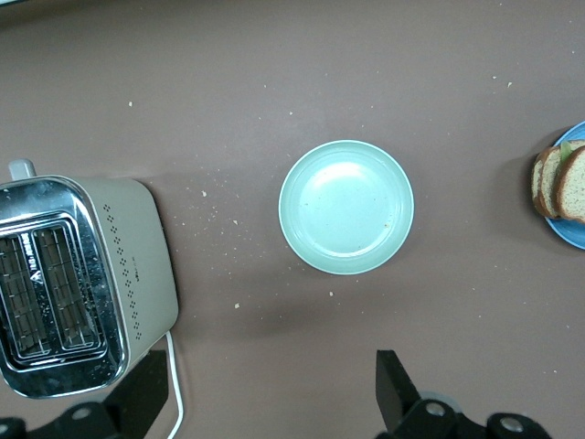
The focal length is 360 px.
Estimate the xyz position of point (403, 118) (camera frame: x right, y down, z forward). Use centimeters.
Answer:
(16.3, -15.8, 53.3)

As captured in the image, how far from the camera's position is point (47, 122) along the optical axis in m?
0.554

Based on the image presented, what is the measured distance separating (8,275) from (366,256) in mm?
454

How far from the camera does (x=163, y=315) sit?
1.663ft

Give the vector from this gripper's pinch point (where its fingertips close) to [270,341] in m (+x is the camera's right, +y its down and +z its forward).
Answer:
(-0.031, 0.130, 0.412)

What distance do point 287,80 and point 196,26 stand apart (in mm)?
160

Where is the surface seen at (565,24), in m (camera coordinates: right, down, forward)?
(0.391, -0.288, 0.511)

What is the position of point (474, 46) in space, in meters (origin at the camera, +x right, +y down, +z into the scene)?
(0.265, -0.262, 0.518)

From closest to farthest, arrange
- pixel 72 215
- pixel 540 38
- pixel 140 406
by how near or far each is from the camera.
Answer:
pixel 140 406
pixel 72 215
pixel 540 38

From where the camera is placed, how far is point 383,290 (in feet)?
1.839

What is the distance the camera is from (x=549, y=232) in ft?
1.777

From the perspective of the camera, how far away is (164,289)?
20.28 inches

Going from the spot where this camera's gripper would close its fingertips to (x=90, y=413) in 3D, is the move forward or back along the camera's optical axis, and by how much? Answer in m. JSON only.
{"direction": "back", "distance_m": 0.061}

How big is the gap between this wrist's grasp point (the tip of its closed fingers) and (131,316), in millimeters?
315

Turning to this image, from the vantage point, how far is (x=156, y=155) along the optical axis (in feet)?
1.814

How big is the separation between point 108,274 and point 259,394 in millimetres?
335

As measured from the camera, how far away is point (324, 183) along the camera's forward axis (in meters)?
0.541

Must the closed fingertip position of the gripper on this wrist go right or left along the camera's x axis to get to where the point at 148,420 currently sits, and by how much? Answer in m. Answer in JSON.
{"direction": "left", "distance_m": 0.045}

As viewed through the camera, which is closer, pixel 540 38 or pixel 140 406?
pixel 140 406

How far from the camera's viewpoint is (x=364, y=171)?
1.752 ft

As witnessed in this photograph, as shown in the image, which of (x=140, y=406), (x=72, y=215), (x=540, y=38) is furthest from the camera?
(x=540, y=38)

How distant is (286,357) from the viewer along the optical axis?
57.8 cm

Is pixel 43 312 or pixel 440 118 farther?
pixel 440 118

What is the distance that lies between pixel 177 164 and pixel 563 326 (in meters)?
0.659

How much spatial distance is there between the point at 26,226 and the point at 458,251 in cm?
57.2

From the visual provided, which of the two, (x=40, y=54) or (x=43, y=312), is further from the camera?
(x=40, y=54)

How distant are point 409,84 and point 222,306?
0.450 metres
